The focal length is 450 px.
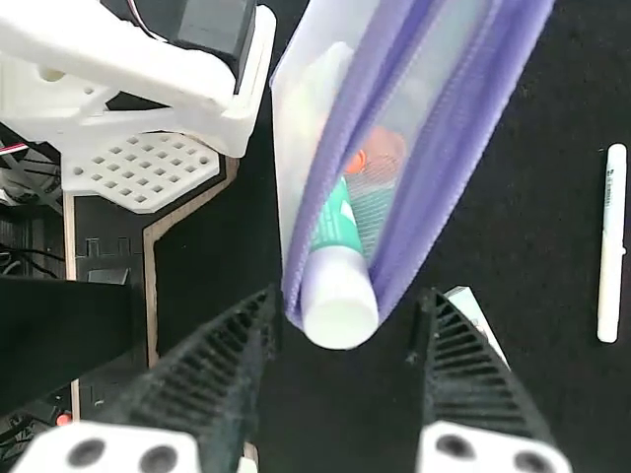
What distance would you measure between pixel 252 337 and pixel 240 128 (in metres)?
0.103

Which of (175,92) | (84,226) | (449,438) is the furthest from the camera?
(84,226)

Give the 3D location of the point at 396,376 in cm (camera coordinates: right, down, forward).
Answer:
(5.4, 9.1, 28.1)

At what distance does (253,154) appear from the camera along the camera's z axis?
280 mm

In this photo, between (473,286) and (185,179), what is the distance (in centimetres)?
19.6

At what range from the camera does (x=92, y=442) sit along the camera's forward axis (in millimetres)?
76

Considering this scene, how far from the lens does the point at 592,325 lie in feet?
1.019

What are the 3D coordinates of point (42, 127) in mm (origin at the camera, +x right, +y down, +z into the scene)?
(-124, -48, 209)

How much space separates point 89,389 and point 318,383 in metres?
0.127

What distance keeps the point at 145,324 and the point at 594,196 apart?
12.31 inches

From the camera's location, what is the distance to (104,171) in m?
0.244

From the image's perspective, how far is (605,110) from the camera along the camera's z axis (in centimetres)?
33.4

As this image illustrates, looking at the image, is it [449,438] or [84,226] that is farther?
[84,226]

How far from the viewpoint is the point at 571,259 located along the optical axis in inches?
12.36

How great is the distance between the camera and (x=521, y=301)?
11.92 inches

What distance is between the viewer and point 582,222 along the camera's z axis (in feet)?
1.047

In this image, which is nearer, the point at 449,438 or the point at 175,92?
the point at 449,438

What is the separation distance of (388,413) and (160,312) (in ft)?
0.494

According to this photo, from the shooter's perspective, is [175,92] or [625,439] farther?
[625,439]

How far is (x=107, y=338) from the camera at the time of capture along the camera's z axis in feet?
0.674

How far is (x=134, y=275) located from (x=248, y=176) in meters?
0.088

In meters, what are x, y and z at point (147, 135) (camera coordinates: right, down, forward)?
(-0.091, -0.054, 0.252)

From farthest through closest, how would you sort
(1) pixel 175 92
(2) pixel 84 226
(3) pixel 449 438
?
(2) pixel 84 226 → (1) pixel 175 92 → (3) pixel 449 438
